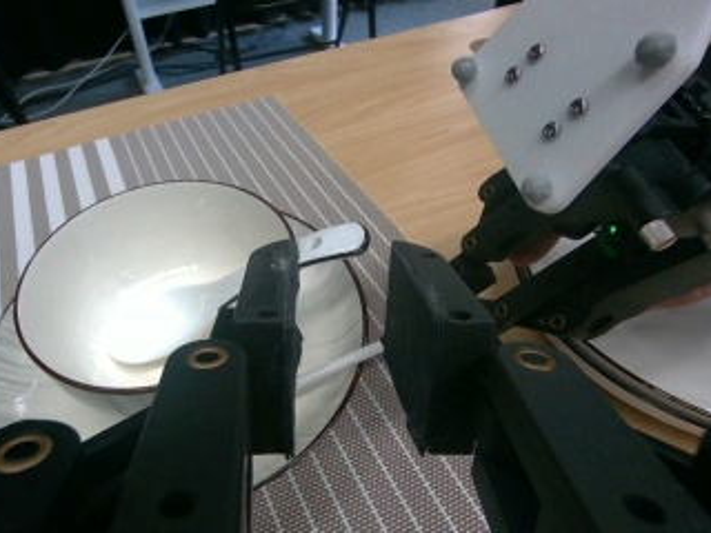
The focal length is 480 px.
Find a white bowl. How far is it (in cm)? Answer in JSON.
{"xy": [167, 236], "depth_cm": 24.2}
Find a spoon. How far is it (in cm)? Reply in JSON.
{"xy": [161, 316], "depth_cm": 23.8}
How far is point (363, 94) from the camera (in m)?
0.442
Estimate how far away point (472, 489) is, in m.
0.202
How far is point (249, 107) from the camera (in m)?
0.433
